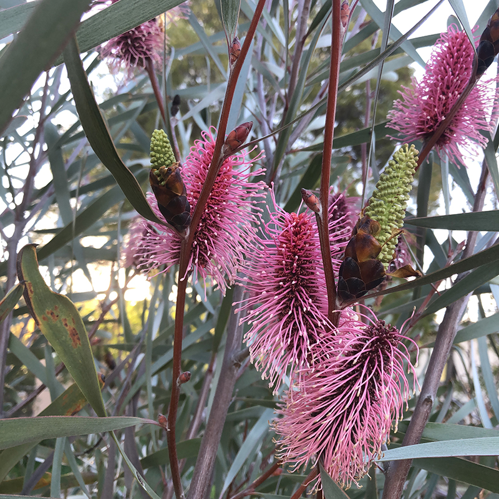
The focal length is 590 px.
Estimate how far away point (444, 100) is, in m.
0.276
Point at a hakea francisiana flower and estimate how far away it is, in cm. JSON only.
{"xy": [288, 293], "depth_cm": 23.6}
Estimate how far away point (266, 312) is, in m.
0.235
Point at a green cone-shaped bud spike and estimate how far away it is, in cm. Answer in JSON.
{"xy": [392, 199], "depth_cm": 19.4}
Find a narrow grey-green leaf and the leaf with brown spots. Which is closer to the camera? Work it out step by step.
Narrow grey-green leaf: at (101, 133), depth ≈ 18.5 cm
Leaf with brown spots: at (60, 327), depth ≈ 21.6 cm
Depths: 18.5 < 21.6
Closer to the camera: narrow grey-green leaf
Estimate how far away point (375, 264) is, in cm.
18.9
